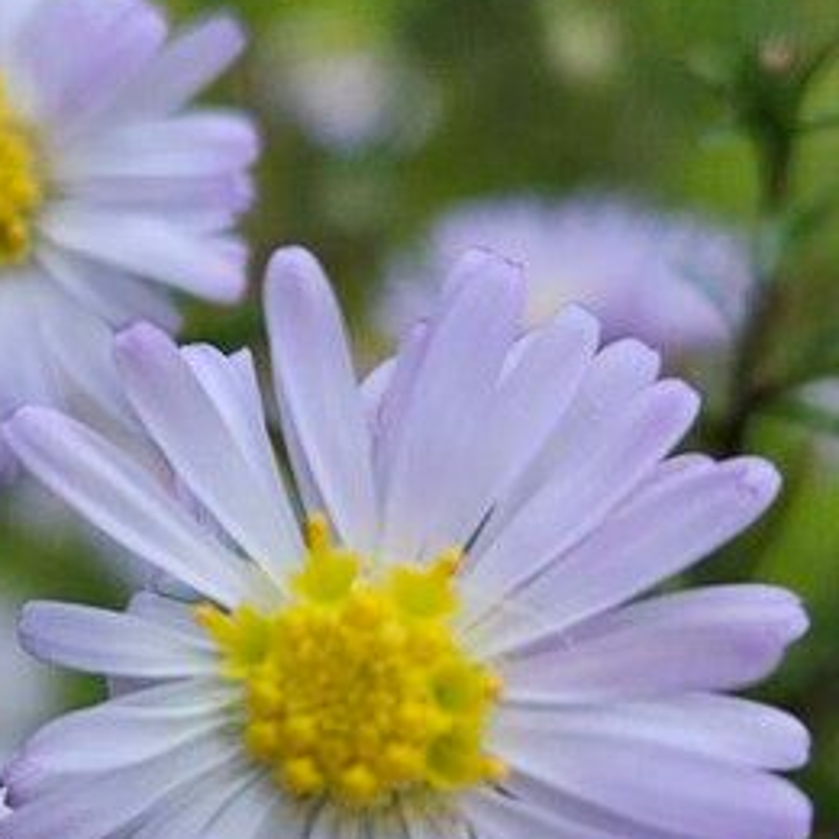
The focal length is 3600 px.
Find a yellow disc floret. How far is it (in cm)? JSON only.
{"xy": [359, 679], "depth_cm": 11.3}
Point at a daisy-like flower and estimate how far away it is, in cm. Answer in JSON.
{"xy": [411, 692], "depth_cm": 11.4}
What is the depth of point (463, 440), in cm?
11.0
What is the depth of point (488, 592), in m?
0.114
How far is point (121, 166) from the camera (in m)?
0.122
